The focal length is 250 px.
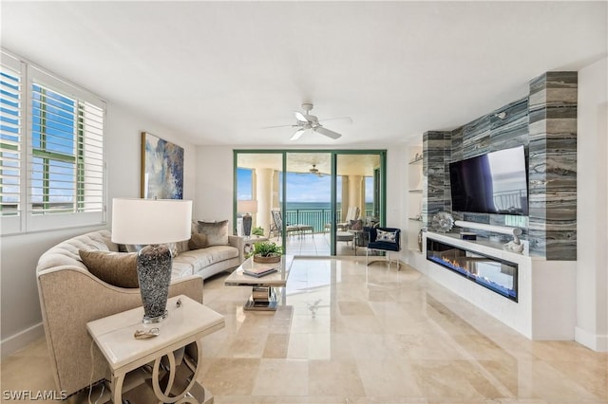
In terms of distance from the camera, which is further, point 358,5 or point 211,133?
point 211,133

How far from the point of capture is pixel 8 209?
2035 mm

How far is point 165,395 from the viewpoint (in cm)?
135

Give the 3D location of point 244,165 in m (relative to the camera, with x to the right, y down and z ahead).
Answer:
(-1.37, -0.84, 5.74)

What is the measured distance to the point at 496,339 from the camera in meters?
2.32

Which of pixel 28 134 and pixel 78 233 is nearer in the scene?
pixel 28 134

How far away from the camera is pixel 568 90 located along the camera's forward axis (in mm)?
2287

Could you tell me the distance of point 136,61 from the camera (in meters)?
2.15

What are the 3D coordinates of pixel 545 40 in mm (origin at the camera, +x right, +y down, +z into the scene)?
(1778, -1191, 1833)

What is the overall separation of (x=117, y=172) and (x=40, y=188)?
1014mm

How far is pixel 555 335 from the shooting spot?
230 centimetres

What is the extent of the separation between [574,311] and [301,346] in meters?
2.52

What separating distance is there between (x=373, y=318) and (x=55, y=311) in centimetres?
259

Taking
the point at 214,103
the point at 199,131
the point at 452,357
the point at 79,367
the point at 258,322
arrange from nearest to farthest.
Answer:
1. the point at 79,367
2. the point at 452,357
3. the point at 258,322
4. the point at 214,103
5. the point at 199,131

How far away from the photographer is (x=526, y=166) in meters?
2.66

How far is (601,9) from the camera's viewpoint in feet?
5.06

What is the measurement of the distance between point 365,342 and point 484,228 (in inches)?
87.1

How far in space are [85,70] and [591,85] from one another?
4.59m

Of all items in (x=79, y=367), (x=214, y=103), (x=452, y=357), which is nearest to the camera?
(x=79, y=367)

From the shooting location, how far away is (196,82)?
2547 millimetres

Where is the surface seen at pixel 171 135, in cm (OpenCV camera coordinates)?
(-243, -123, 457)

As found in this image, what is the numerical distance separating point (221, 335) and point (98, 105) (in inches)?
116

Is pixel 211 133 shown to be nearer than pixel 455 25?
No
